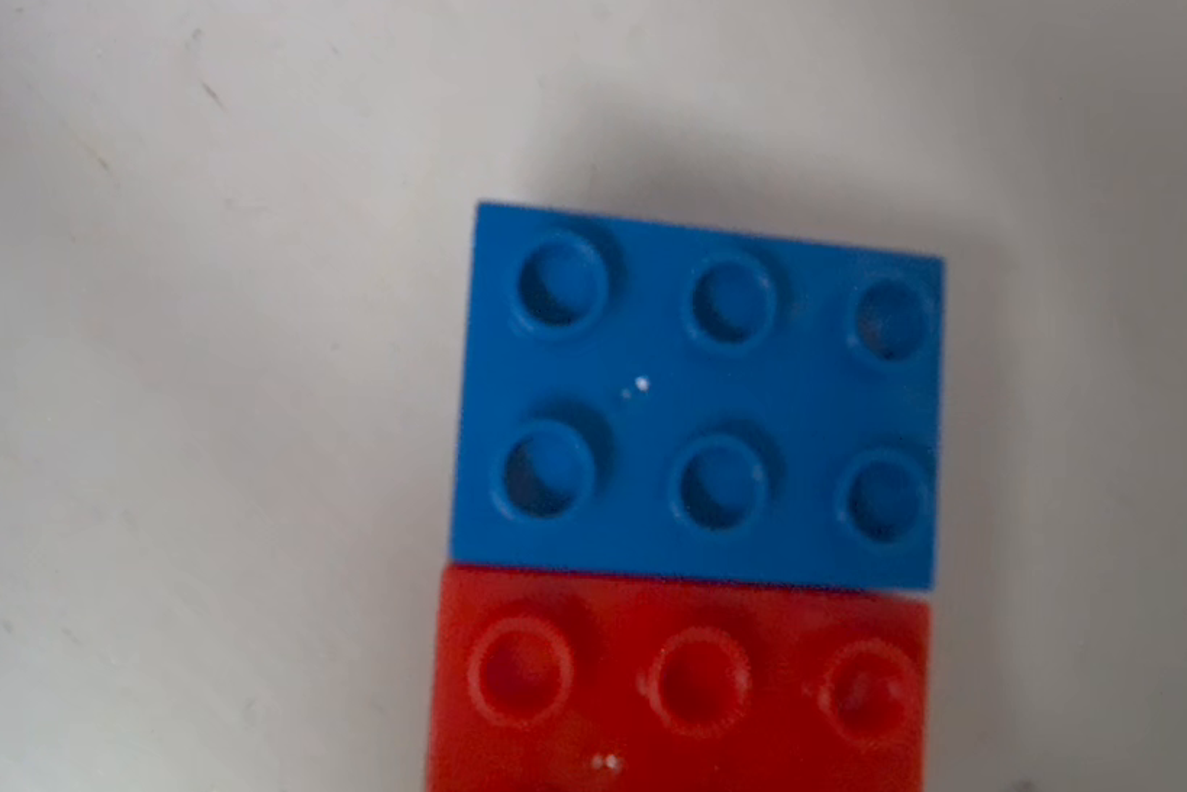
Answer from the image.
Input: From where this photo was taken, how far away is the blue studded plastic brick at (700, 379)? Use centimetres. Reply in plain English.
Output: From the viewpoint of this photo, the blue studded plastic brick at (700, 379) is 8.3 cm away.
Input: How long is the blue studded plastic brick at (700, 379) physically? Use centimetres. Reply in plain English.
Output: The estimate for the length of the blue studded plastic brick at (700, 379) is 4.1 cm.
